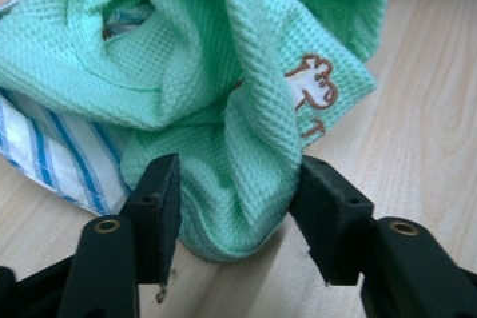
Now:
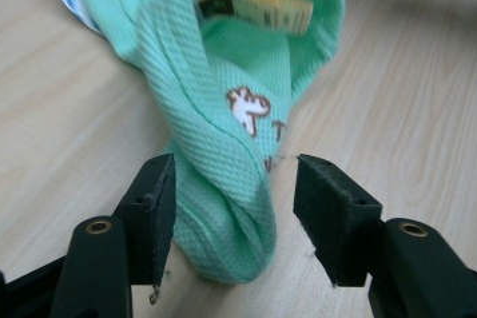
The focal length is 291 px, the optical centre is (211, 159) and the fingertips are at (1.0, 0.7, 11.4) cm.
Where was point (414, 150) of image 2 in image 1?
[450, 95]
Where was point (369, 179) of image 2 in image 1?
[399, 127]
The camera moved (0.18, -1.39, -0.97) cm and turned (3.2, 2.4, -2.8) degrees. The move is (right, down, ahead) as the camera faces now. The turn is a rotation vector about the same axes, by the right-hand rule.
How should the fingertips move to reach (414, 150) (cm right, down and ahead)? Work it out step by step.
In image 1: (450, 95)
Lens distortion: small
Without the rotation = (450, 95) rotated by (-3.2, -2.4, 2.8) degrees = (430, 125)
Disparity in y = 125 - 150 = -25 px
Pixels from centre = 125 - 159 = -34 px
Depth = (focal length × move down - pixels from centre × move ahead) / disparity = (291 × (-1.39) - (-34) × (-0.97)) / (-25) = (-404.49 - 32.98) / (-25) = -437.47 / (-25) = 17.5 cm
Right of the camera ≈ 12.4 cm
Down from the camera ≈ -0.5 cm
From the fingertips = (right, down, depth) - fingertips = (12.4, -0.5, 17.5) - (1.0, 0.7, 11.4) = (11.4, -1.2, 6.1) cm
If I closed now, would that point be between the fingertips? no
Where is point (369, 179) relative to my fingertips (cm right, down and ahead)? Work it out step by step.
In image 1: (399, 127)
Lens distortion: small
Without the rotation = (399, 127) rotated by (-3.2, -2.4, 2.8) degrees = (382, 153)
Disparity in y = 153 - 179 = -26 px
Pixels from centre = 153 - 159 = -6 px
Depth = (focal length × move down - pixels from centre × move ahead) / disparity = (291 × (-1.39) - (-6) × (-0.97)) / (-26) = (-404.49 - 5.82) / (-26) = -410.31 / (-26) = 15.8 cm
Right of the camera = (x - centre x) × depth / focal length = (369 - 211) × 15.8 / 291 = 8.6 cm
Down from the camera = (y - centre y) × depth / focal length = (179 - 159) × 15.8 / 291 = 1.1 cm
From the fingertips = (right, down, depth) - fingertips = (8.6, 1.1, 15.8) - (1.0, 0.7, 11.4) = (7.6, 0.4, 4.4) cm
If I closed now, would that point be between the fingertips? no
